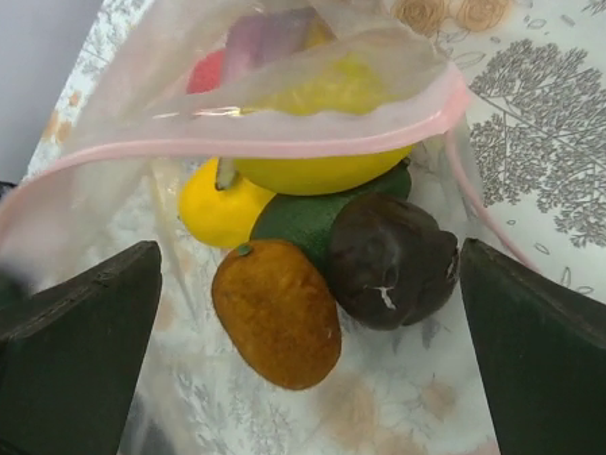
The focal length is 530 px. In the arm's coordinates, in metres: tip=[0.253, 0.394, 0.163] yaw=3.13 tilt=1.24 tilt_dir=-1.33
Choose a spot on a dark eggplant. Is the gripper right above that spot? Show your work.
Dark eggplant: pixel (393, 261)
Where the gripper would land: (439, 282)
Offset right in the image ≈ -0.010 m
Offset up in the image ≈ 0.007 m
Image right, in the arm's axes = (cos(yaw), sin(yaw)) = (cos(3.13), sin(3.13)) = (-1.000, 0.012)
Image up, in the arm's axes = (-sin(yaw), cos(yaw)) = (-0.012, -1.000)
Move = offset right · image right + offset up · image up = -0.010 · (-1.000, 0.012) + 0.007 · (-0.012, -1.000) = (0.010, -0.007) m
New position = tip + move = (0.253, 0.394) + (0.010, -0.007) = (0.263, 0.387) m
Length of the move = √(0.010² + (-0.007)²) = 0.012 m
Lined up (within 0.02 m)? 0.012 < 0.02, so yes
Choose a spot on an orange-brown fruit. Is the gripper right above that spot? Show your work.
Orange-brown fruit: pixel (277, 309)
Where the gripper would land: (439, 282)
Offset right in the image ≈ -0.054 m
Offset up in the image ≈ -0.011 m
Image right, in the arm's axes = (cos(yaw), sin(yaw)) = (cos(3.13), sin(3.13)) = (-1.000, 0.012)
Image up, in the arm's axes = (-sin(yaw), cos(yaw)) = (-0.012, -1.000)
Move = offset right · image right + offset up · image up = -0.054 · (-1.000, 0.012) + (-0.011) · (-0.012, -1.000) = (0.054, 0.010) m
New position = tip + move = (0.253, 0.394) + (0.054, 0.010) = (0.307, 0.404) m
Length of the move = √(0.054² + 0.010²) = 0.055 m
Lined up (within 0.02 m)? 0.055 ≥ 0.02, so no
